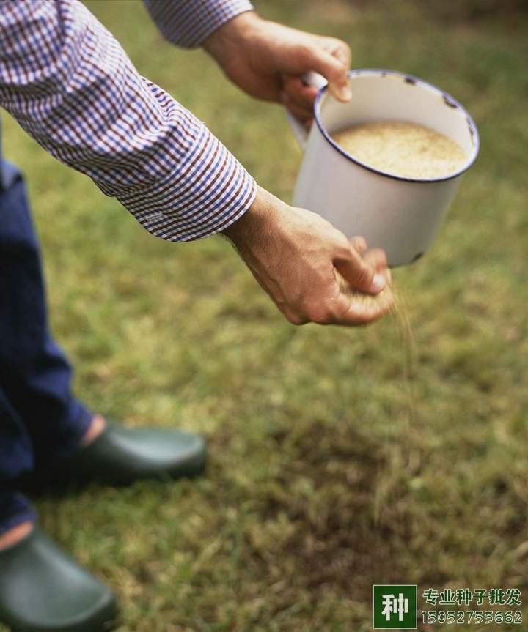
Who's closer to the camera, the white enamel bucket @ <369, 186> or the green rubber boot @ <124, 458>?
white enamel bucket
Looking at the picture, what's the actual width of the white enamel bucket @ <369, 186>? Use meters.
0.158
So how far is the white enamel bucket @ <369, 186> from the green rubber boot @ <124, 458>? Use meters.
0.529
